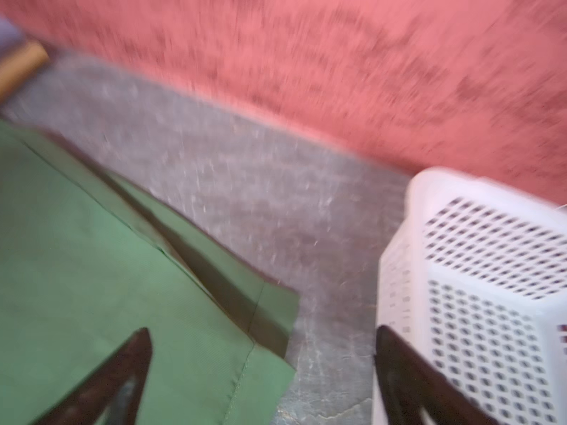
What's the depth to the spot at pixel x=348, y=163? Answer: Roughly 34.7 cm
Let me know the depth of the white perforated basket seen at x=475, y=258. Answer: Roughly 27.3 cm
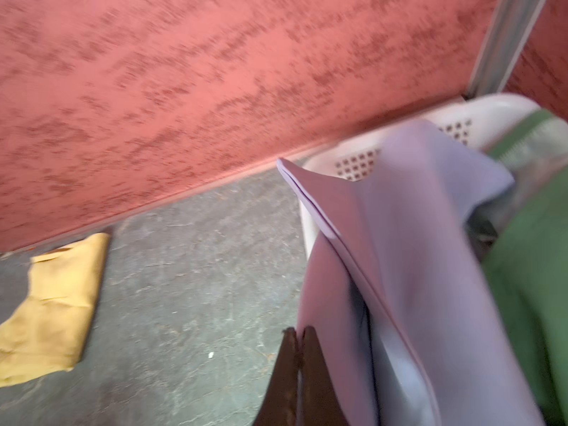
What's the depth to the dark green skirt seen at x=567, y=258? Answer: Roughly 18.0 cm
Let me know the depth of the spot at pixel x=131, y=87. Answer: Roughly 32.8 cm
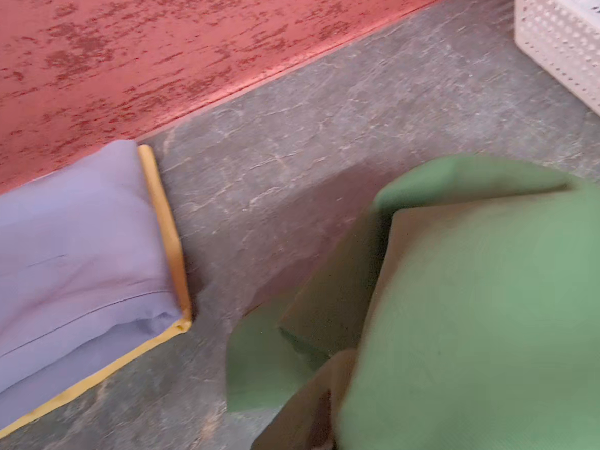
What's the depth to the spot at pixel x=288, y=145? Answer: Roughly 43.2 cm
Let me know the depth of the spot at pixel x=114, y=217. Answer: Roughly 36.2 cm
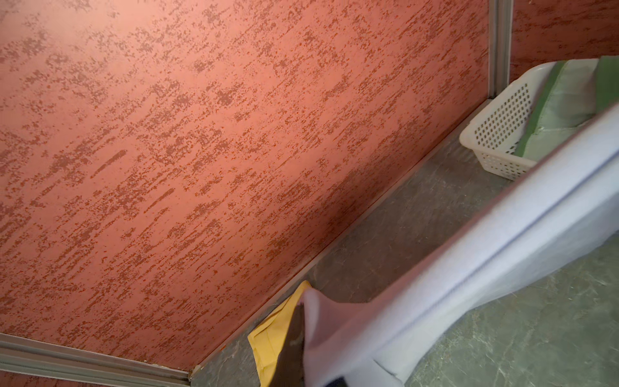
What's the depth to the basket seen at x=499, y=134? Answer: Roughly 50.8 cm
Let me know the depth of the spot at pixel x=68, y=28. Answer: Roughly 26.0 cm
